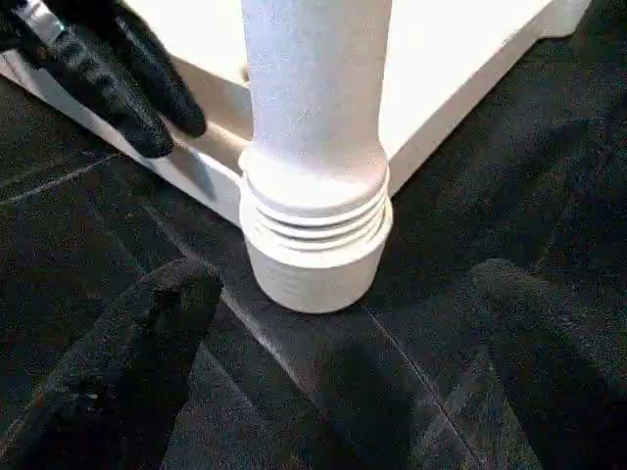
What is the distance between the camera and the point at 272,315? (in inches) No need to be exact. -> 7 inches.
